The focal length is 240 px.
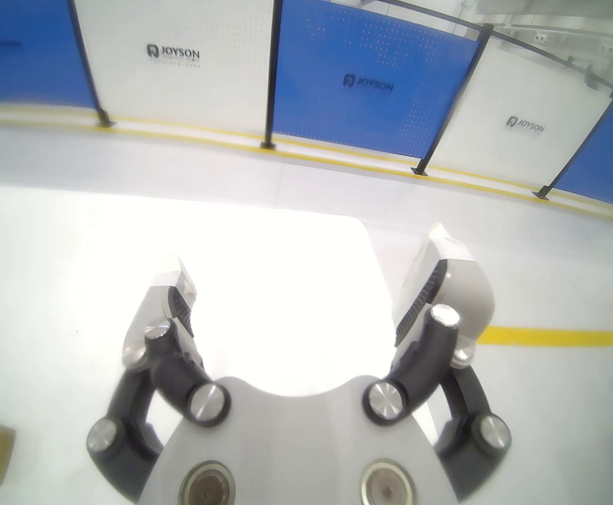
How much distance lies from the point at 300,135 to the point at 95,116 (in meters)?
1.760

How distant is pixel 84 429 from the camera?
0.638ft

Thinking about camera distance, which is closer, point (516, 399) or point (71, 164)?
point (516, 399)

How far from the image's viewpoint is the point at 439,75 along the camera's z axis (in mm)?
1643

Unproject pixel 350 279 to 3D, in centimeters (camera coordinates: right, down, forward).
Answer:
(6.5, 4.0, 36.2)

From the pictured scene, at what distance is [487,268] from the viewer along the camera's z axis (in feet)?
4.888

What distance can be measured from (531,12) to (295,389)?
8.414 feet

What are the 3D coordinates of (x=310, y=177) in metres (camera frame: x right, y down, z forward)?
(0.026, -0.584, 1.811)

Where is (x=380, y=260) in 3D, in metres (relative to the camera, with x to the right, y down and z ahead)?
(0.429, 0.045, 1.393)

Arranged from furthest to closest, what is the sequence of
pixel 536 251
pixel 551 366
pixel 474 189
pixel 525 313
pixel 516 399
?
pixel 474 189
pixel 536 251
pixel 525 313
pixel 551 366
pixel 516 399

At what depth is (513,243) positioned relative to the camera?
1.698 metres

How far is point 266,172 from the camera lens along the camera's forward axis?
5.775 ft

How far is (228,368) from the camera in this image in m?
0.253

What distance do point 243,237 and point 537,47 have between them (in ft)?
8.264

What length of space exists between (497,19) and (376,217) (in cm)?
163.2

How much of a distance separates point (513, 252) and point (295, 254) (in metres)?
1.941

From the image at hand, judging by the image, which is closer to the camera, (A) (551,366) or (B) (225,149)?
(A) (551,366)

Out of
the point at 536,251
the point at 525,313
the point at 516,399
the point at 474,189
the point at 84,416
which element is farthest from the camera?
the point at 474,189

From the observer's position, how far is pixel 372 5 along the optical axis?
139.6 centimetres

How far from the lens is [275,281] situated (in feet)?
1.116

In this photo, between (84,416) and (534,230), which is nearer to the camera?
(84,416)

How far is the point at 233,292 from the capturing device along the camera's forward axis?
31.6 cm

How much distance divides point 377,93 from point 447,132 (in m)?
0.724
